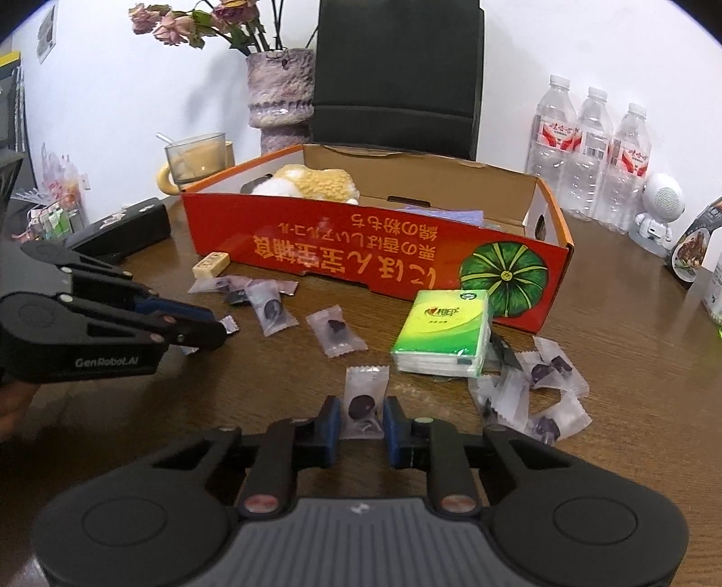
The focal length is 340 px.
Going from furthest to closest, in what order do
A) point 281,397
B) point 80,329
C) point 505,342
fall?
point 505,342
point 281,397
point 80,329

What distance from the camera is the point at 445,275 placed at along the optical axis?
21.7cm

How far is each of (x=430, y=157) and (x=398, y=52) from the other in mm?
175

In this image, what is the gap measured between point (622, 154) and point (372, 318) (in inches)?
18.52

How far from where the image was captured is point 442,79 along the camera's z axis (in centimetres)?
35.1

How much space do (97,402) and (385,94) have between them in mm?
487

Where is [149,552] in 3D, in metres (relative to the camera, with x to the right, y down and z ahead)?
(-0.034, 0.036, 0.036)

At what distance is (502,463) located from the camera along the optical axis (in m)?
0.070

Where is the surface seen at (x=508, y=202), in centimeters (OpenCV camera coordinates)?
(17.7, -14.8, 36.4)

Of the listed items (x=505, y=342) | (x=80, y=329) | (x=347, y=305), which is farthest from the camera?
(x=347, y=305)

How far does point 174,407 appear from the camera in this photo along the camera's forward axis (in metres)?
0.167

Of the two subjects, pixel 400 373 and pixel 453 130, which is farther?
pixel 453 130

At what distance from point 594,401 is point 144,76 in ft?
3.878

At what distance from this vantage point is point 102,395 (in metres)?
0.167

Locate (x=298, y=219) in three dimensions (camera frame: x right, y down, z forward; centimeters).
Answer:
(-4.7, -7.6, 23.2)

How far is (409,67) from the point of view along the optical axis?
35.7cm

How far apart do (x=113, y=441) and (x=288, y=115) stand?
53.0 centimetres

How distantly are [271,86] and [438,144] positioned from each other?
0.292 meters

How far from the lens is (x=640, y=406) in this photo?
16.4 centimetres

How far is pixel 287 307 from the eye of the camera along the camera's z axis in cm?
24.0

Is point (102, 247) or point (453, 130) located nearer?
point (102, 247)

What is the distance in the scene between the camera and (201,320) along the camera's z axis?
18.3cm
